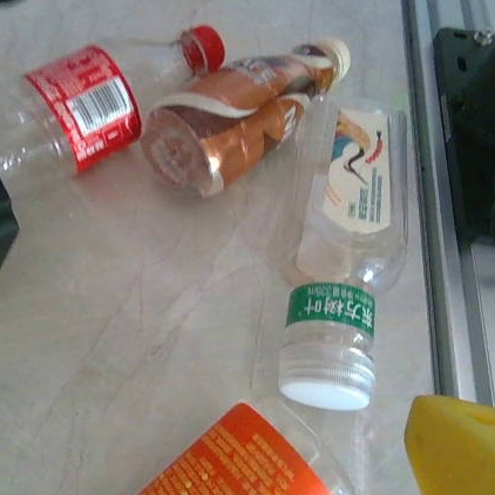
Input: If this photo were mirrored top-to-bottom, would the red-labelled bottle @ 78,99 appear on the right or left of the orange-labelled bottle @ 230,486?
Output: left
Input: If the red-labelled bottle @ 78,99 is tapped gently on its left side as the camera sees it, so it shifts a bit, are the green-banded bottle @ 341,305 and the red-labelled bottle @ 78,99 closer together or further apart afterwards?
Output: closer together
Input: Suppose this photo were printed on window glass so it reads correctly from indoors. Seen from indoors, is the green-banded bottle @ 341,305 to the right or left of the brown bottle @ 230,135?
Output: right
